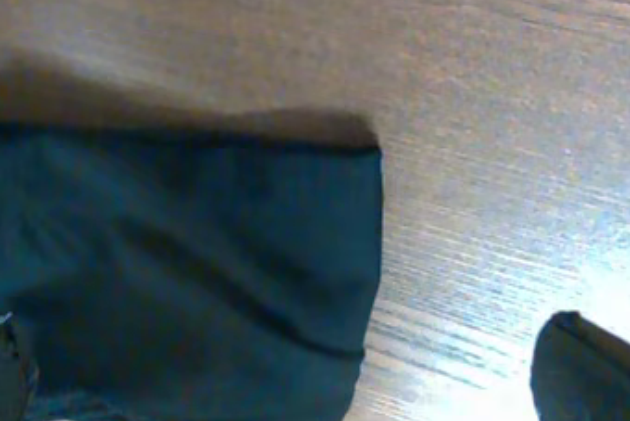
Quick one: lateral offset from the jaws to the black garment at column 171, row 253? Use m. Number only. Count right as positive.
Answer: -0.050
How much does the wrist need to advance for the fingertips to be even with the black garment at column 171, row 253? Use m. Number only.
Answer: 0.151
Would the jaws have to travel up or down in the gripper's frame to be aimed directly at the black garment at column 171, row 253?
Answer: down
